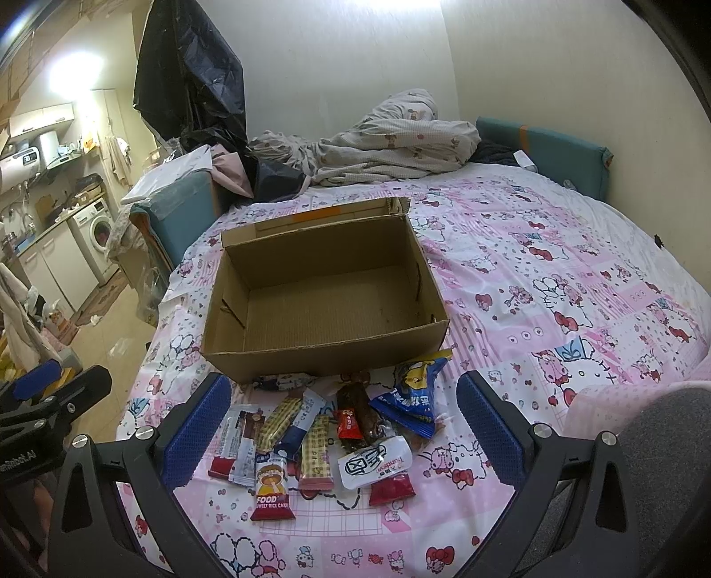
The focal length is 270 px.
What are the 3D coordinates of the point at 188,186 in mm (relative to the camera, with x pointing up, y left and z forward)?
(346, 496, 721)

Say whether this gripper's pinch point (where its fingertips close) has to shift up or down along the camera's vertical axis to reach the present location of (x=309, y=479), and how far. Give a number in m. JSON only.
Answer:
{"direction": "down", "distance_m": 0.147}

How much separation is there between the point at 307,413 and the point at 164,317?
45.0 centimetres

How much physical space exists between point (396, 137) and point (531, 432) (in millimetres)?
1119

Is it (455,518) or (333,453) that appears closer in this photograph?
(455,518)

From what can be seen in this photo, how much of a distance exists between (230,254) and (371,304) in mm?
230

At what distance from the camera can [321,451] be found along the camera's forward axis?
25.4 centimetres

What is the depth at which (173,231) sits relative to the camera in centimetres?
62.4

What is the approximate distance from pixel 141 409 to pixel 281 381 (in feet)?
0.826

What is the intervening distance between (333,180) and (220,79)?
768mm

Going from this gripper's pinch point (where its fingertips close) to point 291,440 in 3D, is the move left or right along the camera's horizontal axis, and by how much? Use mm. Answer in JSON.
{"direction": "left", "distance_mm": 57}

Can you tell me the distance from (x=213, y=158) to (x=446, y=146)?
38.05 inches

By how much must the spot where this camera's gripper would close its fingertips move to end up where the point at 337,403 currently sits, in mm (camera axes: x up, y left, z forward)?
(-90, 8, 173)

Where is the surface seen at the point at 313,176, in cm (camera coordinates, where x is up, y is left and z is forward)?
(52.9, 13.9, 113.7)

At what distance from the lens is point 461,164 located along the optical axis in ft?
3.547

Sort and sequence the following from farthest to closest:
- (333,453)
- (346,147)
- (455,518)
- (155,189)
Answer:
1. (346,147)
2. (155,189)
3. (333,453)
4. (455,518)

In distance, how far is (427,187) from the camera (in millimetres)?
859

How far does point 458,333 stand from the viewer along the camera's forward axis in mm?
356

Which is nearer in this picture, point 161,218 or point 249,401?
point 249,401

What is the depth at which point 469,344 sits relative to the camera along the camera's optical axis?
0.331 metres

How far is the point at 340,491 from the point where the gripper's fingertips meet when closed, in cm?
18.1

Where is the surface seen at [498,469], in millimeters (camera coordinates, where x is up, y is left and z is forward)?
(-55, -49, 64)

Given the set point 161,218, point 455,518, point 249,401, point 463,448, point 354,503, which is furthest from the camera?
point 161,218

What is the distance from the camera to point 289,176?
1024 millimetres

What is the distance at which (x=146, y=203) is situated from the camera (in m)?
0.527

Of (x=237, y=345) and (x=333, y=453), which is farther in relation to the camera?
(x=237, y=345)

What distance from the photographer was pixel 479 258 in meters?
0.474
